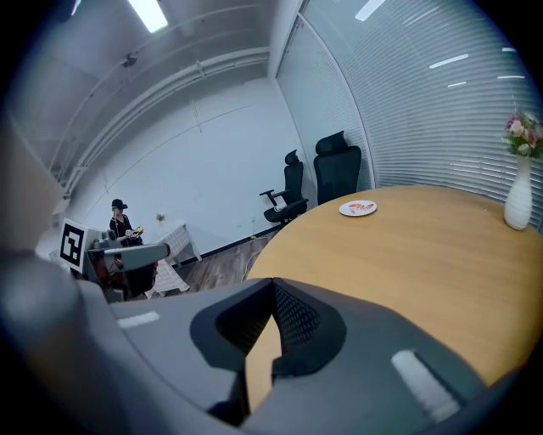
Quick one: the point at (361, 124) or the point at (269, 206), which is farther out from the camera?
the point at (269, 206)

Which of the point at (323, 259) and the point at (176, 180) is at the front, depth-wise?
the point at (323, 259)

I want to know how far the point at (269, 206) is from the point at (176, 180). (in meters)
about 1.59 m

